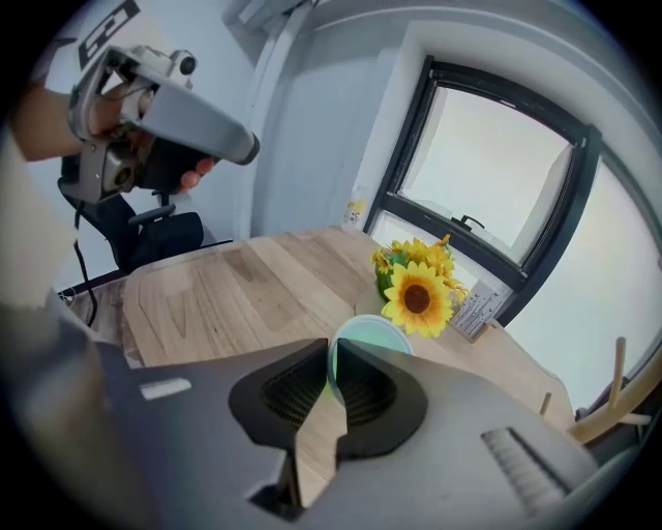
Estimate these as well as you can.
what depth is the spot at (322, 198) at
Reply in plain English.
In camera coordinates, the spot at (322, 198) has a depth of 0.744 meters.
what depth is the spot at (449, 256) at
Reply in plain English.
In camera coordinates, the spot at (449, 256) has a depth of 0.239 meters.
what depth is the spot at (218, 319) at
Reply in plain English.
In camera coordinates, the spot at (218, 319) has a depth of 0.206 meters.
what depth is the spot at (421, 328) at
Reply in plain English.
In camera coordinates, the spot at (421, 328) has a depth of 0.161 meters.
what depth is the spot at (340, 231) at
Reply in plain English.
In camera coordinates, the spot at (340, 231) has a depth of 0.636 meters.
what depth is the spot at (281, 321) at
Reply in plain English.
In camera coordinates, the spot at (281, 321) has a depth of 0.243 meters.
